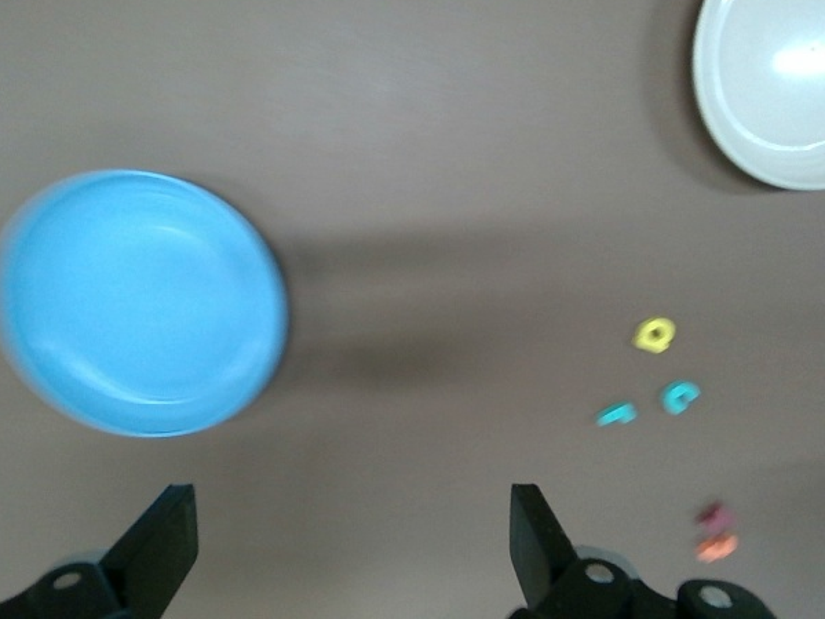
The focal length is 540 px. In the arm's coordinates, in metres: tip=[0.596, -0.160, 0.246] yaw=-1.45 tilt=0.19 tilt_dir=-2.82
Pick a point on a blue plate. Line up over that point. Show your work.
Blue plate: pixel (138, 295)
Spot straight below the gripper: (361, 287)
Error right in the image ≈ -0.166 m
Error up in the image ≈ 0.001 m
Image right, in the arm's axes = (cos(yaw), sin(yaw)) = (cos(-1.45), sin(-1.45)) = (0.121, -0.993)
Image up, in the arm's axes = (-sin(yaw), cos(yaw)) = (0.993, 0.121)
Move = error right × image right + error up × image up = -0.166 × (0.121, -0.993) + 0.001 × (0.993, 0.121) = (-0.019, 0.165) m
New position = tip + move = (0.596, -0.160) + (-0.019, 0.165) = (0.577, 0.005) m
Distance to move = √((-0.019)² + 0.165²) = 0.166 m
Lined up before the move (within 0.02 m)? 0.166 ≥ 0.02, so no
